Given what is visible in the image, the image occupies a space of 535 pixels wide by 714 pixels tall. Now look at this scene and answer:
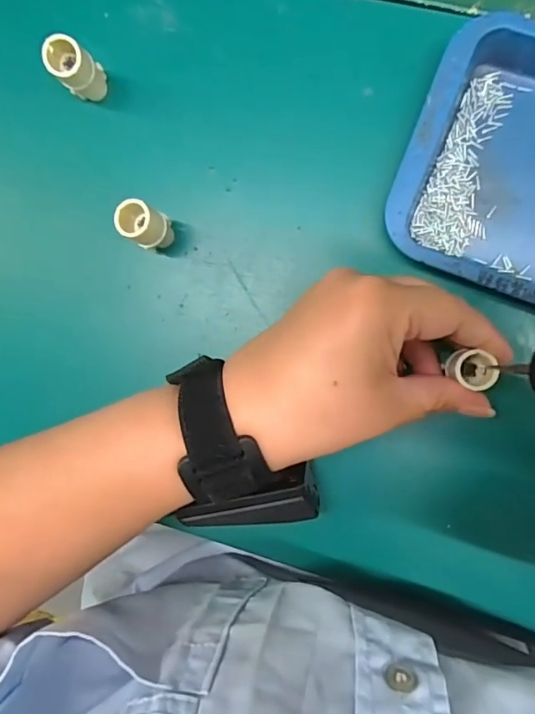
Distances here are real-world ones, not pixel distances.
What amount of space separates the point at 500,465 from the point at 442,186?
0.15 m

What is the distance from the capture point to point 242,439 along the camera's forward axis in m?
0.20

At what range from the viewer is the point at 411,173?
24.1 cm

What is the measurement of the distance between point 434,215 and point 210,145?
0.13m

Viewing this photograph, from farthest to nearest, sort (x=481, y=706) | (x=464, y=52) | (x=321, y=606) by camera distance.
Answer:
(x=464, y=52)
(x=321, y=606)
(x=481, y=706)

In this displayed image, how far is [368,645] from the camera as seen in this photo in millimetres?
190

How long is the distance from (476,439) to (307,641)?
14.7cm

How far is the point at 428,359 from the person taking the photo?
9.94 inches

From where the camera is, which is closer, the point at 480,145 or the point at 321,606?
the point at 321,606

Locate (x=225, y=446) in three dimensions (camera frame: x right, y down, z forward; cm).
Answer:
(-1.7, 3.7, 20.3)

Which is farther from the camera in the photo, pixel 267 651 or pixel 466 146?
pixel 466 146

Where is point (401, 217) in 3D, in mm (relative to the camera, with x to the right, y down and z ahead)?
(65, -68, 243)

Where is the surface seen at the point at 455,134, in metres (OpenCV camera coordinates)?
(0.096, -0.114, 0.256)

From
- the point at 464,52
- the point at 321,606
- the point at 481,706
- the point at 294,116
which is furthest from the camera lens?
the point at 294,116

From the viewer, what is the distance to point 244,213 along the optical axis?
27.5 centimetres

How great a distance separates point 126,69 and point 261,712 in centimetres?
31.0

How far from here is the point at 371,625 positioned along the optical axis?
20.2 cm

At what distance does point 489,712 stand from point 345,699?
5.3 centimetres

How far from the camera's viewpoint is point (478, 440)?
276mm

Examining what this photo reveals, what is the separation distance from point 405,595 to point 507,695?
12.2cm

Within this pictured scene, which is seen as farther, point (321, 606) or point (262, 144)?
point (262, 144)

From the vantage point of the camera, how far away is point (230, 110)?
273 millimetres

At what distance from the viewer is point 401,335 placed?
7.91 inches
